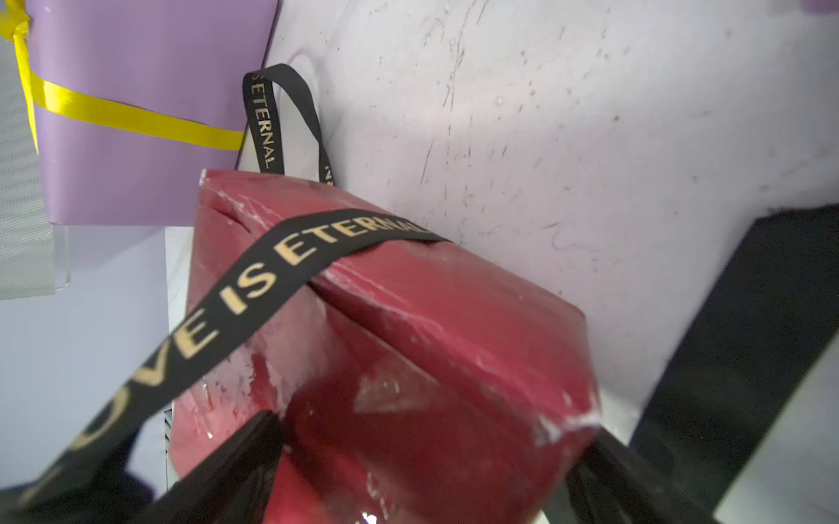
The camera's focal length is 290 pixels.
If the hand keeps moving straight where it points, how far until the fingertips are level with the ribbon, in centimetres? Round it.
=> 17 centimetres
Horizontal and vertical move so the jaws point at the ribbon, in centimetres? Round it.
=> Left: 25 centimetres, up: 8 centimetres
